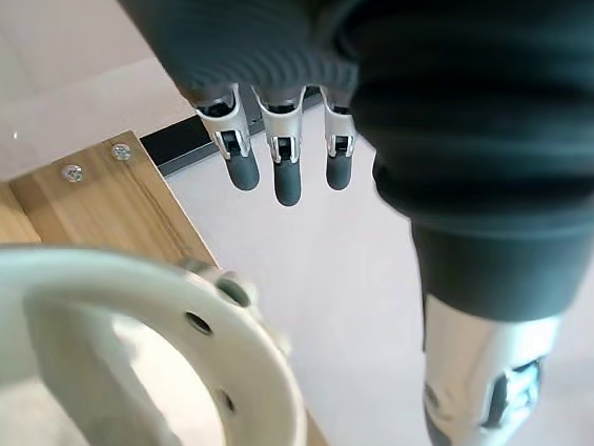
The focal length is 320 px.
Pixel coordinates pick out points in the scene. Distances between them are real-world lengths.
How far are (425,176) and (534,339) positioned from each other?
3.2 cm

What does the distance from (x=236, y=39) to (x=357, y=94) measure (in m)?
0.026

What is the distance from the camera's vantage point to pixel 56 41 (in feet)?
0.619

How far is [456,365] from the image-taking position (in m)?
0.069

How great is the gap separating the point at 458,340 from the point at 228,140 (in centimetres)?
12.3

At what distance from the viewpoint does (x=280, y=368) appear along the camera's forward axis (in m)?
0.084

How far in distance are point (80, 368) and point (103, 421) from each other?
0.016 m

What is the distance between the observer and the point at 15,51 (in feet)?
0.598

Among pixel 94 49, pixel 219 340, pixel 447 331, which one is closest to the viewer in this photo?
pixel 447 331

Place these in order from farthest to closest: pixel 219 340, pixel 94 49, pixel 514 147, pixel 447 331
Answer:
pixel 94 49 > pixel 219 340 > pixel 447 331 > pixel 514 147

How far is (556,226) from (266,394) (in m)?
0.081

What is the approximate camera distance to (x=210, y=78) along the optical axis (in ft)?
0.268

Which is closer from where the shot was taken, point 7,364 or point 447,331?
point 447,331

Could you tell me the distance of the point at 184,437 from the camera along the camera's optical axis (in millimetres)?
98

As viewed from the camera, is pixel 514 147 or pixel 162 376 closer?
pixel 514 147

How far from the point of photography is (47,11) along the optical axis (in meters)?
0.192

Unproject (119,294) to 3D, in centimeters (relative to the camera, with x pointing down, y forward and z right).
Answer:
(1.8, 8.0, -4.4)

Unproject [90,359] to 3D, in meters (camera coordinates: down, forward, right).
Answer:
(0.039, 0.091, -0.059)

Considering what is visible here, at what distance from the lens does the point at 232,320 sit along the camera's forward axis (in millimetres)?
82

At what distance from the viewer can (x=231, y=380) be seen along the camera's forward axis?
93 millimetres

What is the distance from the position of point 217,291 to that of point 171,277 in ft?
0.036

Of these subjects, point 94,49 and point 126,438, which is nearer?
point 126,438

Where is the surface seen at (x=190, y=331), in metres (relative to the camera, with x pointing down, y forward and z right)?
(0.032, 0.093, -0.031)
